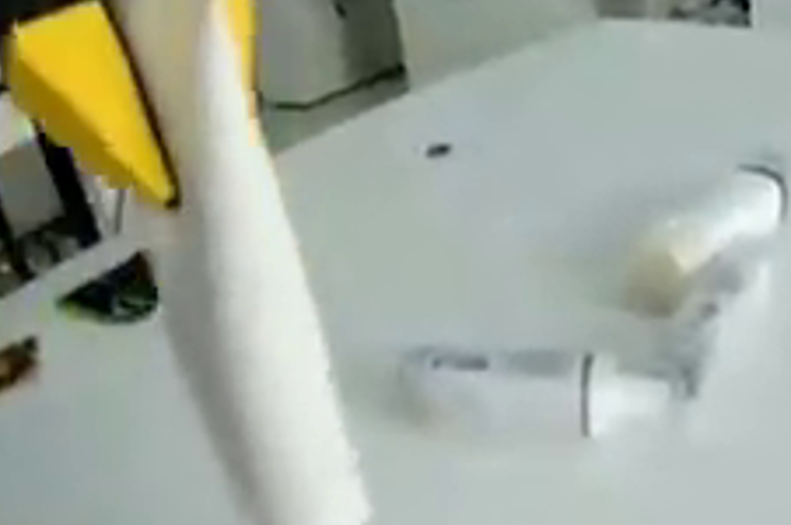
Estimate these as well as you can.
1. So how far away from us is the small bottle at (544, 390) in this picture (centimetres)? Leave out the unit.
29.1
2. length the small bottle at (544, 390) please
(in centimetres) Leave out the unit.
11.5
3. Estimate the camera's range to the white tube at (232, 267). (in centimetres) Leave out the unit.
15.1
4. Jaw opening for the small bottle at (544, 390) (centimetres)? Leave out the unit.
3.5
